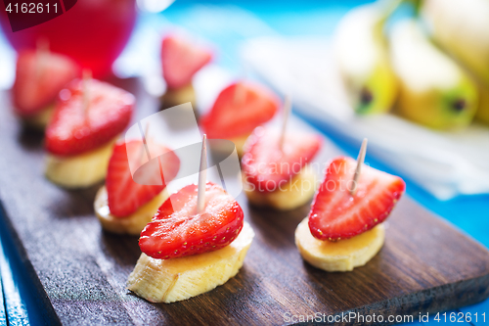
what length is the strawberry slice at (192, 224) 3.3 centimeters
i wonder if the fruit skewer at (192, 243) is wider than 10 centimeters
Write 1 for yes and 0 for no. 0
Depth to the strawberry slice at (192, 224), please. 23.0 centimeters
